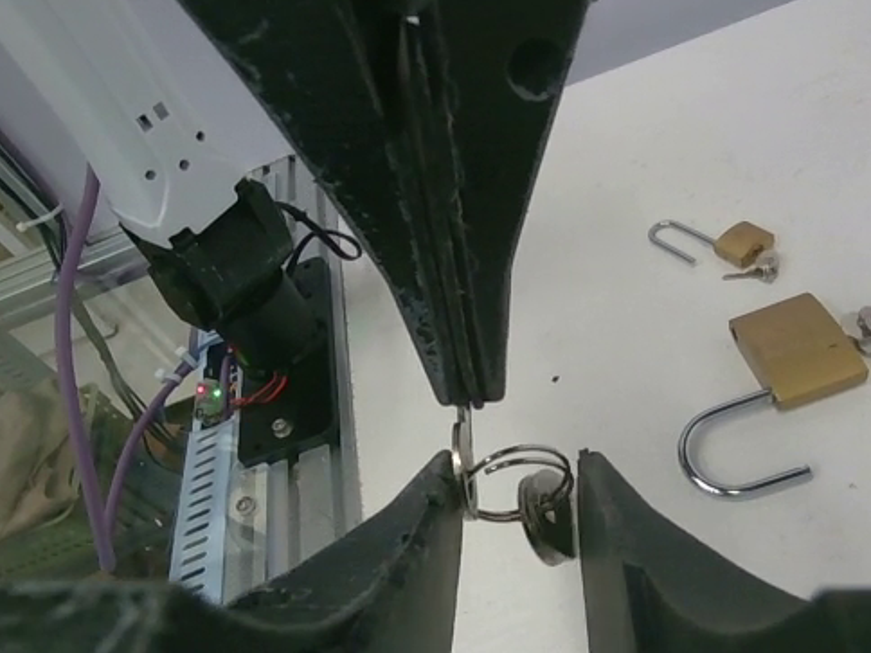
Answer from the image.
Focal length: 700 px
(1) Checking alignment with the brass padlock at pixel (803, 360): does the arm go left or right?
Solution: right
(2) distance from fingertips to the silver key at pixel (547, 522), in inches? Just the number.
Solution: 0.5
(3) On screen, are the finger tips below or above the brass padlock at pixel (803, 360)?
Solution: Below
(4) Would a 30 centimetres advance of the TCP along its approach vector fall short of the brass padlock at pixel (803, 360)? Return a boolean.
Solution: False
